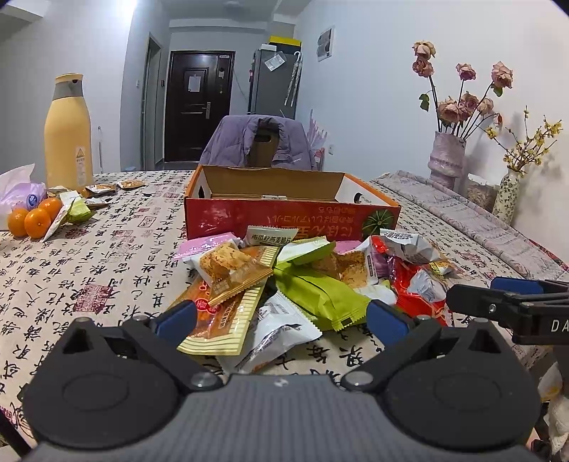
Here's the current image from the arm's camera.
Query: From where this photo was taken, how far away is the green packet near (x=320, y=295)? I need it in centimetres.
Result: It's roughly 21.4 centimetres from the lens.
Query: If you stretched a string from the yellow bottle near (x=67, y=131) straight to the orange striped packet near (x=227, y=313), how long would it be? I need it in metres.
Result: Close to 0.600 metres.
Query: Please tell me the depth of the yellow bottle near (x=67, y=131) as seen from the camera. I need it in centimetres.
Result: 43.4 centimetres from the camera.
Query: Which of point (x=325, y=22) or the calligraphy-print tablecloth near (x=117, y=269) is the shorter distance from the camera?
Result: The calligraphy-print tablecloth near (x=117, y=269) is closer.
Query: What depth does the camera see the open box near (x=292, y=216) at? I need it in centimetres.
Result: Somewhere near 36.0 centimetres.
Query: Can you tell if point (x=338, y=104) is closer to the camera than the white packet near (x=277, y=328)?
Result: Nope
